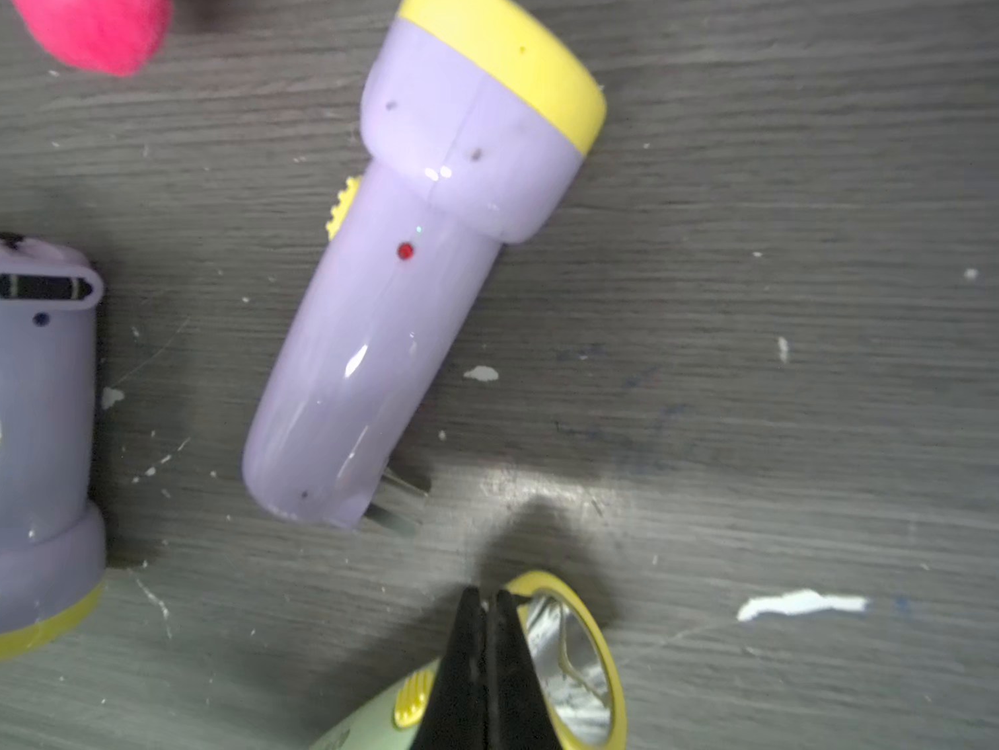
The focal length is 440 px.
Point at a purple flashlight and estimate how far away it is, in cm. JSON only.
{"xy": [407, 279], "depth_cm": 9.7}
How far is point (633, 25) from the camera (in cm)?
10.4
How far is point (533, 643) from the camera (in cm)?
12.6
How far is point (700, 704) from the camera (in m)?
0.138
